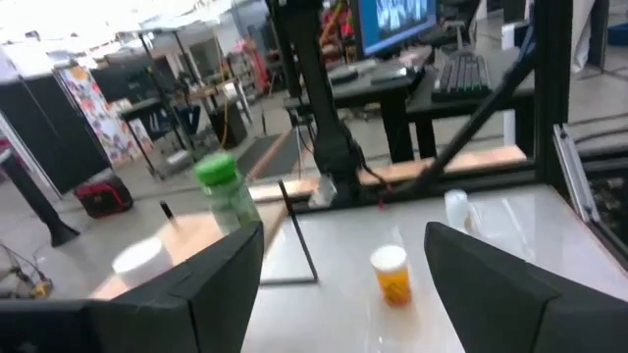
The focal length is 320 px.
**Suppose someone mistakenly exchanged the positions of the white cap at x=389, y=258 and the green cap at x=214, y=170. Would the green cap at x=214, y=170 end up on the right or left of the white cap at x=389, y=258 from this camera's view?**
right

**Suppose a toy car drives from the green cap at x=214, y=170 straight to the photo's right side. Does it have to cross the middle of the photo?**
yes

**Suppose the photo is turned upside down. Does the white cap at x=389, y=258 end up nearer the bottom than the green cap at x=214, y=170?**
no

